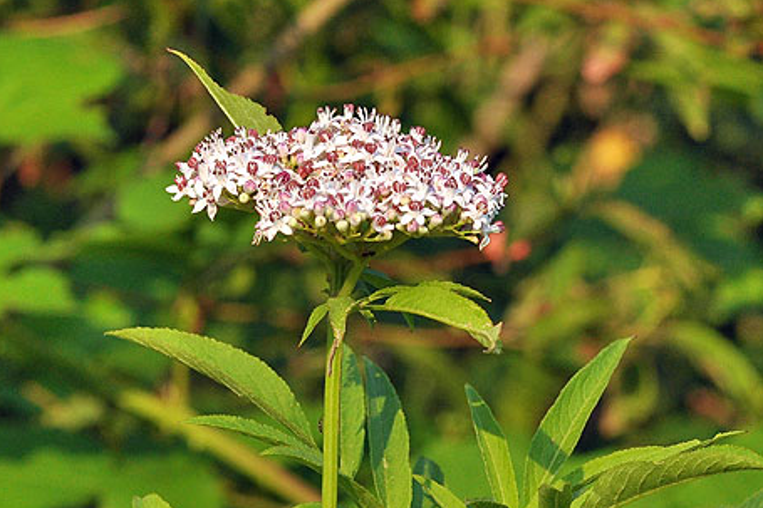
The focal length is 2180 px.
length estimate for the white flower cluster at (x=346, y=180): 8.7 cm
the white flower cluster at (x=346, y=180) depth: 57.1 cm
